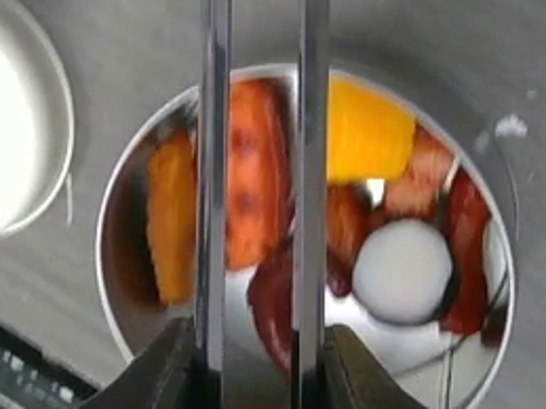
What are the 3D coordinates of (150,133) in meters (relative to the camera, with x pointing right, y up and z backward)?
(-0.038, 0.022, -0.259)

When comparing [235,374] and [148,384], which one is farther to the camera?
[235,374]

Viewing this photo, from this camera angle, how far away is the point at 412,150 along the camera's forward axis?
26.8 centimetres

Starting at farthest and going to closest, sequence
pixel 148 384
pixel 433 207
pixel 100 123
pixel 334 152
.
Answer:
pixel 100 123
pixel 433 207
pixel 334 152
pixel 148 384

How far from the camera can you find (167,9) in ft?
1.005

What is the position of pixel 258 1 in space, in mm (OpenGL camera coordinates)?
(-5, 72, -297)

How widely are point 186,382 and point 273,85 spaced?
0.183 metres

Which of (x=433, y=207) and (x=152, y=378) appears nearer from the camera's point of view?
(x=152, y=378)

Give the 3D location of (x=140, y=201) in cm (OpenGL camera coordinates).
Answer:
(-4.6, 0.1, -28.7)

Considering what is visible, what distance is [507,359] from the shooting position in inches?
12.38

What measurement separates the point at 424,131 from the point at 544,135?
48mm

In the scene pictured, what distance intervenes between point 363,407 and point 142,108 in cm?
23.8

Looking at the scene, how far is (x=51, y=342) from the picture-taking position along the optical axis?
364 mm

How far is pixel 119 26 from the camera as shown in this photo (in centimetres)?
31.3

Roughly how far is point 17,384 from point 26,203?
99 mm

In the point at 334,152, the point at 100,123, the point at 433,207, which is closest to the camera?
the point at 334,152

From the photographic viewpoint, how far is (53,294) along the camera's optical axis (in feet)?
1.168

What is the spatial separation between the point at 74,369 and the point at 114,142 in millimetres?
109

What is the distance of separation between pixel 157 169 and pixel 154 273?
0.131ft

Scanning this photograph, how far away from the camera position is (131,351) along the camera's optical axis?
0.282 meters

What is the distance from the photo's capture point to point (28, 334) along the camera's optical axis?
36.6 cm

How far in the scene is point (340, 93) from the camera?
0.257 meters

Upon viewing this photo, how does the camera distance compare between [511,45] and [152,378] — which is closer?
[152,378]
